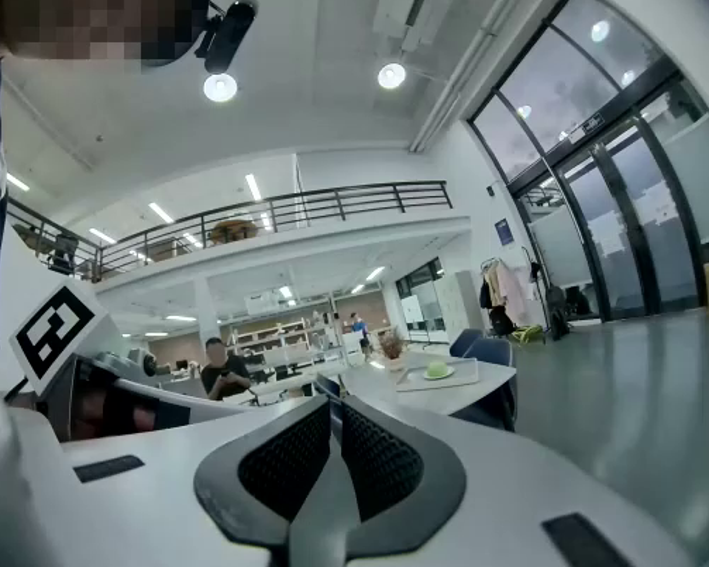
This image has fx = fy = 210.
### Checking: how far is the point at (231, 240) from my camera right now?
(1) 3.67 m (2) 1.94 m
(1) 3.67 m

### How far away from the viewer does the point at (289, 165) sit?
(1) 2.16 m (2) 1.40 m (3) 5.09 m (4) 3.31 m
(3) 5.09 m

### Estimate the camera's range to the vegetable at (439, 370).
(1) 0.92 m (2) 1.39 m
(1) 0.92 m

